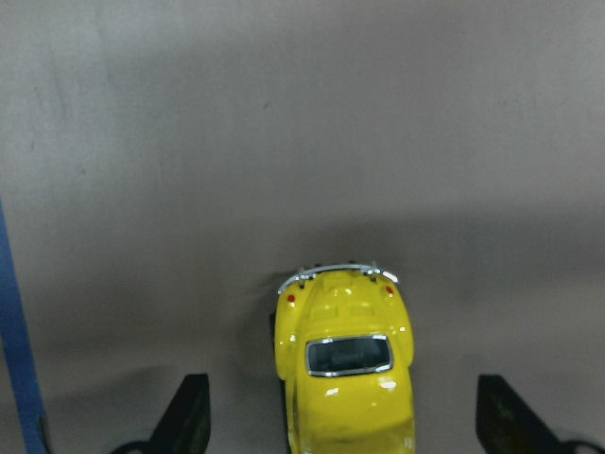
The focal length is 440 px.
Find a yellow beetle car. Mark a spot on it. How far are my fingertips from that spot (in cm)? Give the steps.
Where the fingertips would meet: at (339, 386), depth ≈ 16.0 cm
Yellow beetle car: at (343, 340), depth ≈ 13.6 cm
Forward = object depth - fingertip depth = 13.6 - 16.0 = -2.4 cm
Right of the fingertips ≈ 0.0 cm
Down from the fingertips ≈ -2.3 cm
Distance = √(forward² + right² + down²) = √((-2.4)² + 0.0² + (-2.3)²) = 3.3 cm
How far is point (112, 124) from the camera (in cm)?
15.4
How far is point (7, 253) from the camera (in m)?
0.16
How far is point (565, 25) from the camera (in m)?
0.15
